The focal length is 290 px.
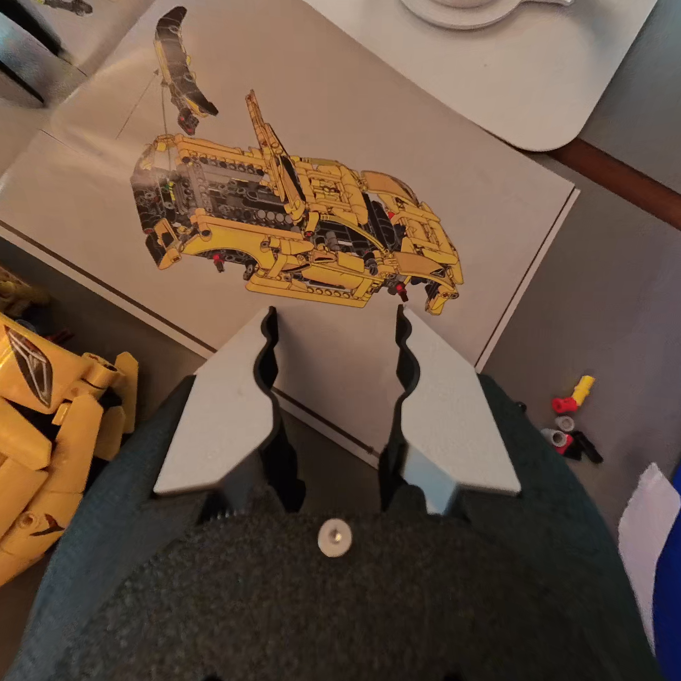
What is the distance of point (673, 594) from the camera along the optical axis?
11.7 centimetres

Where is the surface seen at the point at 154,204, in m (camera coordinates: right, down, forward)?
(-0.097, -0.071, 0.150)

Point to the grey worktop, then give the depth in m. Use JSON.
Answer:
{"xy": [589, 294], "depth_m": 0.155}

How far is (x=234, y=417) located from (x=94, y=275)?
0.414 ft

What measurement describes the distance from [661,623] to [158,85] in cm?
33.9

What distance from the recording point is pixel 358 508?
13.9 centimetres

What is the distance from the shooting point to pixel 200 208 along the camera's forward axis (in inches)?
6.00

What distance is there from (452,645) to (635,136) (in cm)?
26.2

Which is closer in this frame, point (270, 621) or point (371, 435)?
point (270, 621)

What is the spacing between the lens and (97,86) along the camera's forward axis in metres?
0.149

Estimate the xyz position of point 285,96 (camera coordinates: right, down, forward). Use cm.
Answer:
(-3.0, -13.3, 15.6)

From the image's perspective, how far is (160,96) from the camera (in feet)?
0.496

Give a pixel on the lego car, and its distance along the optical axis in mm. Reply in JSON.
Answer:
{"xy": [44, 424], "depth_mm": 114}

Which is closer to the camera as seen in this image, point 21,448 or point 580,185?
point 21,448

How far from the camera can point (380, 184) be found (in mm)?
160

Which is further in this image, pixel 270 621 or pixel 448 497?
pixel 448 497

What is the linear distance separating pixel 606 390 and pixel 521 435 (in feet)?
0.393

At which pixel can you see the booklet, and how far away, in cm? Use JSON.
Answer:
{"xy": [331, 121], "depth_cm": 15.9}

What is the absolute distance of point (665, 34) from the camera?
0.179 metres

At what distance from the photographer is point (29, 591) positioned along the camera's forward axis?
13.2 centimetres
